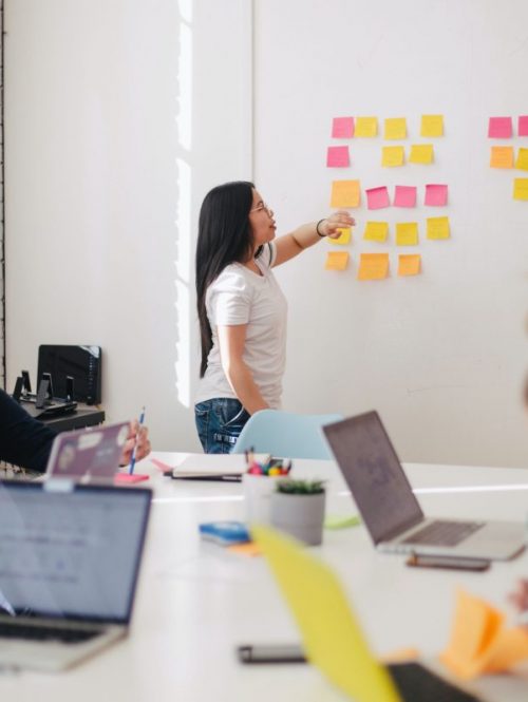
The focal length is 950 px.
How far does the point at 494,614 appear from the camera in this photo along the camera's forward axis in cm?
106

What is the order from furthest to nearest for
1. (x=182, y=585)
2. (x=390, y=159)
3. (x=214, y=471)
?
(x=390, y=159)
(x=214, y=471)
(x=182, y=585)

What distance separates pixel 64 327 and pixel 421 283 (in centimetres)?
155

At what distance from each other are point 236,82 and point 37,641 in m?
3.01

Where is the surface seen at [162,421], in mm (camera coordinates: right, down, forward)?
(-426, 296, 3961)

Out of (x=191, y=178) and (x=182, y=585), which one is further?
(x=191, y=178)

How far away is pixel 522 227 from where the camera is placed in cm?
349

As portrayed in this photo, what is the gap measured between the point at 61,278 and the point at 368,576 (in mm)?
2905

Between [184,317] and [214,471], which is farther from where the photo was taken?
[184,317]

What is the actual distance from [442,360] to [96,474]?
2211 mm

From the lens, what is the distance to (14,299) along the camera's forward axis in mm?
4176

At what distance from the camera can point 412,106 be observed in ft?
11.7

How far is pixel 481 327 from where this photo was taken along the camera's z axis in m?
3.55

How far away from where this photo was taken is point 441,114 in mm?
3547

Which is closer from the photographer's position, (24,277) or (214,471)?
(214,471)

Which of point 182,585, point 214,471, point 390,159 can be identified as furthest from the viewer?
point 390,159

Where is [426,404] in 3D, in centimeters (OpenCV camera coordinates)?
(62, 21, 362)

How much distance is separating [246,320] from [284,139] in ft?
3.05

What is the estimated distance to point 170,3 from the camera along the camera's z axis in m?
3.84

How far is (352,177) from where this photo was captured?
3.65 meters

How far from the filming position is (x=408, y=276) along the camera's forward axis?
11.8 ft

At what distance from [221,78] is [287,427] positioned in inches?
66.3

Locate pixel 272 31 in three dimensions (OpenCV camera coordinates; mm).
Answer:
(35, -1258, 3729)
